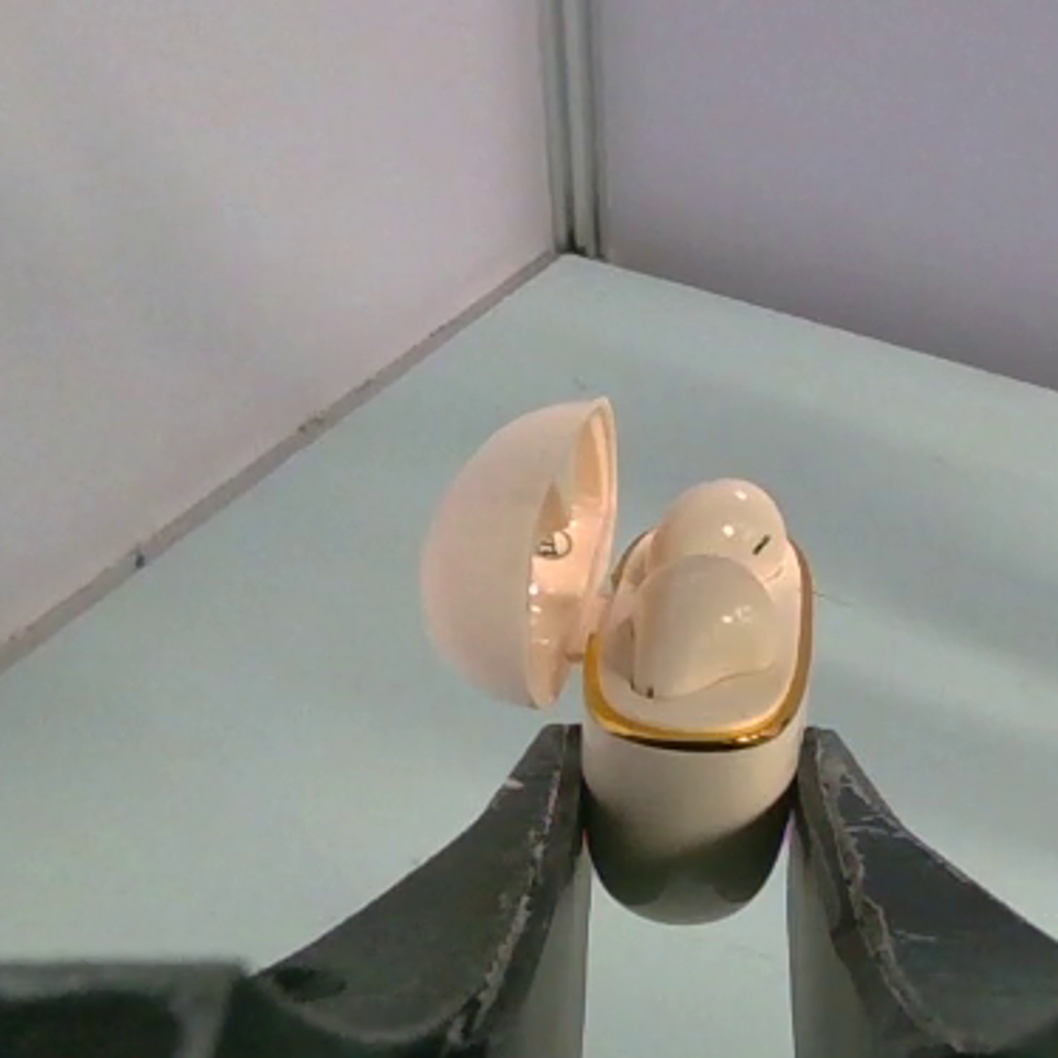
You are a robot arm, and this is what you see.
[request] Grasp planning: width of the white earbud near (702, 603)? In millimeters, please.
[reply] 15 millimeters.
[request] Along the viewing direction, how far away is the white earbud near (702, 603)? In millimeters, please.
[reply] 121 millimeters.
[request] how far is it the white earbud near (702, 603) to the cream charging case near (527, 601)
In millimeters, please.
[reply] 18 millimeters.
